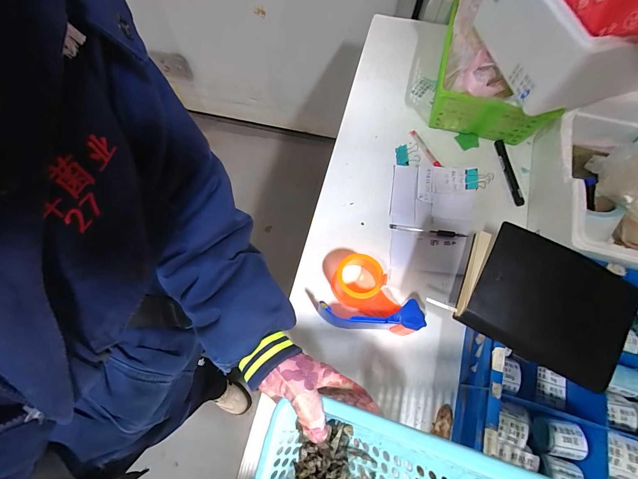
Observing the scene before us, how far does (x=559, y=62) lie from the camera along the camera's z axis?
585 millimetres

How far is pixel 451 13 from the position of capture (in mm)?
753

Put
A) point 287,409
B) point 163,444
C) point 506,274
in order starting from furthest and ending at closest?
1. point 163,444
2. point 506,274
3. point 287,409

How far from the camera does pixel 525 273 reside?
0.399 meters

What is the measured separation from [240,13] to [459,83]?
84.5 centimetres

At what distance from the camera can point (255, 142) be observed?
160.8 cm

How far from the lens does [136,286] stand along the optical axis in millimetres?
207

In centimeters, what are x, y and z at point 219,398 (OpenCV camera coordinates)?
(-36.2, 57.5, 108.3)

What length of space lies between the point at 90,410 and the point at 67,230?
0.207 m

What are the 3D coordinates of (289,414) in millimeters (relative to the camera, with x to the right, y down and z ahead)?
(-31, 180, 313)

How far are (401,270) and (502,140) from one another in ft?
1.152

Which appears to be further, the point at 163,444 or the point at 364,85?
the point at 163,444

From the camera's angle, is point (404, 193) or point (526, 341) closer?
point (526, 341)

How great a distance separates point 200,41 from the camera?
4.100 feet

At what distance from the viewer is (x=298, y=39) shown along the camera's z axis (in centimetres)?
112.5

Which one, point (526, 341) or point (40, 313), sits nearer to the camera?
point (40, 313)

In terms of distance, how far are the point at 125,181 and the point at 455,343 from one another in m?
0.510

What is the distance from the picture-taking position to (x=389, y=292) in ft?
1.777

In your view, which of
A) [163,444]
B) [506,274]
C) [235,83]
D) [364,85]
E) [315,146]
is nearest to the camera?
[506,274]

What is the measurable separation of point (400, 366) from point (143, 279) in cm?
41.7

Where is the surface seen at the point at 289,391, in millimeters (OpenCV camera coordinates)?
(-28, 143, 286)

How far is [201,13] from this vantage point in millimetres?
1152

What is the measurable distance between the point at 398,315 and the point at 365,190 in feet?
0.862
